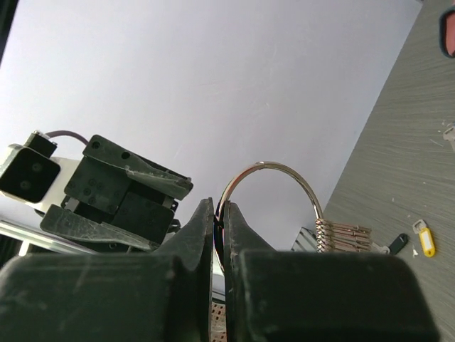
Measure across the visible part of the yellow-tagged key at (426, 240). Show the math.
True span ≈ 4.7 cm
Endpoints: (423, 228), (431, 257)
Span in the image = √((431 - 423)² + (257 - 228)²) = 30 px
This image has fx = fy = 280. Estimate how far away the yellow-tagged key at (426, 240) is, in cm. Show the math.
Depth = focal length × true span / span in the image = 280 × 4.7 / 30 = 43.9 cm
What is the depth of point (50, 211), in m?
0.232
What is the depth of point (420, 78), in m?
0.611
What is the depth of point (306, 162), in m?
0.818
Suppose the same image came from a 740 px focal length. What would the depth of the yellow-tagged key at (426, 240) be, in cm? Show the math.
Depth = focal length × true span / span in the image = 740 × 4.7 / 30 = 115.9 cm
